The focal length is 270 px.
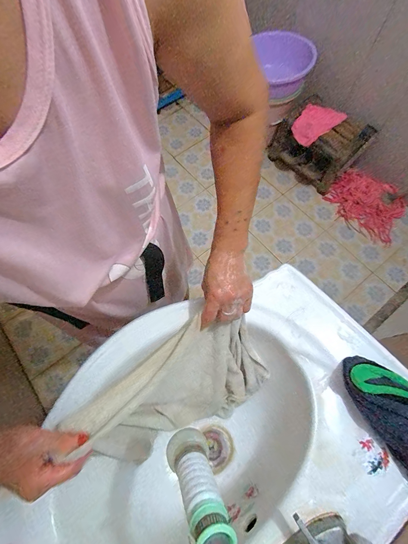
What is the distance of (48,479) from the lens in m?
0.278

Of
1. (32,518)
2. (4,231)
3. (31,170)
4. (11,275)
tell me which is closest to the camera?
(31,170)

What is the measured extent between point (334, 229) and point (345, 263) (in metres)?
0.189

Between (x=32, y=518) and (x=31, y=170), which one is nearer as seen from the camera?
(x=31, y=170)

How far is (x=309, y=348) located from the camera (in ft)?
1.371

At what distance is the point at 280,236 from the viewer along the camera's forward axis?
1407 millimetres

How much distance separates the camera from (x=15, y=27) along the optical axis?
13.8 cm

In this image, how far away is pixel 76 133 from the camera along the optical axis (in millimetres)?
191

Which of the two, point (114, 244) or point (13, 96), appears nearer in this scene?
point (13, 96)

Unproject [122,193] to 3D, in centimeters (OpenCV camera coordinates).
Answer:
(-7.7, -7.4, 25.5)

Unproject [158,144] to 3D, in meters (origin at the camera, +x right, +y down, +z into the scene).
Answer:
(-0.046, -0.130, 0.275)

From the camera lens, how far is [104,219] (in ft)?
0.876

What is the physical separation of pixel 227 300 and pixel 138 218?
167 millimetres

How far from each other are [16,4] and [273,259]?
130.1 centimetres

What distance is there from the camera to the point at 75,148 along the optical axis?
19.8 centimetres

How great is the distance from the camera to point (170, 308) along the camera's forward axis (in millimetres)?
456

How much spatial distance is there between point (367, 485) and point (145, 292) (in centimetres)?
42.0

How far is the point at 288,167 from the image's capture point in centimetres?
151.9

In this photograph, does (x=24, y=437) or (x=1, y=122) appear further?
(x=24, y=437)

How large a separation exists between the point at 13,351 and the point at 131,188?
493 millimetres

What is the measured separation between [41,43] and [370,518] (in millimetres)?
534

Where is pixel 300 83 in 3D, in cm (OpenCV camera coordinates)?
(46.2, -90.3, 129.7)

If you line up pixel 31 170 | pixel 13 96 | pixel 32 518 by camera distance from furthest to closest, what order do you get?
1. pixel 32 518
2. pixel 31 170
3. pixel 13 96
